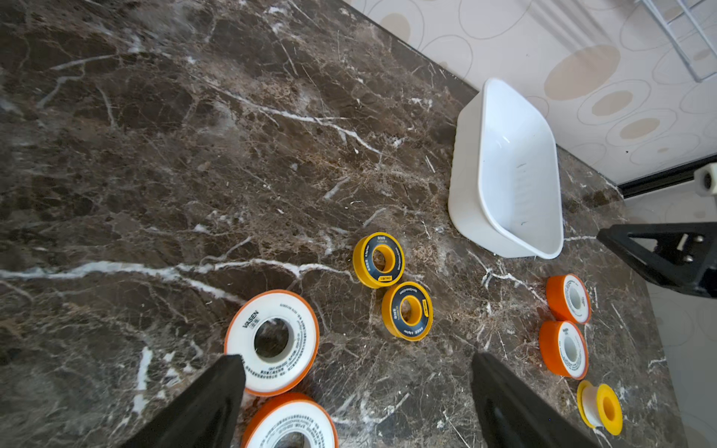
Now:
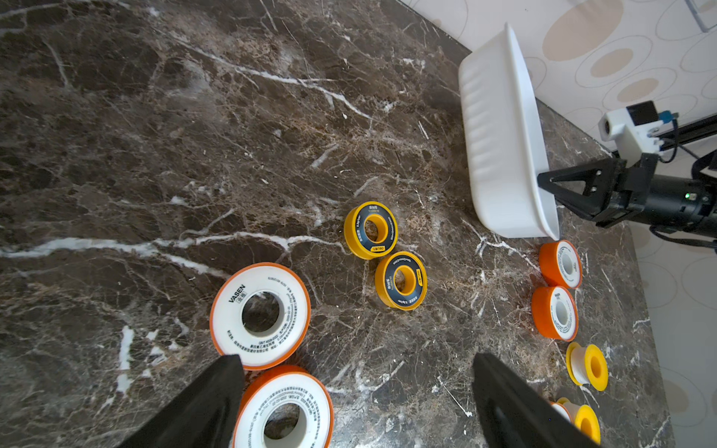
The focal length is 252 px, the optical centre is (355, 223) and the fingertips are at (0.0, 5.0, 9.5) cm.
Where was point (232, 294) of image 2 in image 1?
[246, 319]
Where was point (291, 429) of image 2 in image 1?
out of view
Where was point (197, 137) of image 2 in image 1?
[221, 170]
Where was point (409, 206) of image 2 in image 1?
[416, 236]
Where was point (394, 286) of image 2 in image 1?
[400, 316]
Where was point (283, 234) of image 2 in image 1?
[296, 261]
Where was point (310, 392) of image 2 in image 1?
[316, 422]
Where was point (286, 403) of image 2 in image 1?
[292, 431]
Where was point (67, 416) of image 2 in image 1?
[85, 434]
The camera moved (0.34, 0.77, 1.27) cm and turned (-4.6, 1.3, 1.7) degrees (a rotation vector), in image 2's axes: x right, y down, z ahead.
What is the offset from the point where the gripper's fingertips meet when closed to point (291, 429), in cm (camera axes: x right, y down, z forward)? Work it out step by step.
Same point in image 1: out of view, so can't triangulate
Depth by eye: about 20.7 cm
Right of the camera: about -5.3 cm
Down from the camera: about 15.9 cm
Offset = (right, down, depth) - fingertips = (-5.3, 15.9, 20.7) - (0.0, 5.0, 9.5) = (-5.3, 10.9, 11.2) cm
Would the fingertips close on that exact spot? no
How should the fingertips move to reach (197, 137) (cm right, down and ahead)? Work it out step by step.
Same point in image 1: (221, 170)
Lens distortion: small, but non-square pixels can throw off triangulation
Depth by eye: about 21.7 cm
Right of the camera: about -13.7 cm
Down from the camera: about -7.0 cm
Offset = (right, down, depth) - fingertips = (-13.7, -7.0, 21.7) - (0.0, 5.0, 9.5) = (-13.7, -12.0, 12.2) cm
Would the fingertips close on that exact spot? no
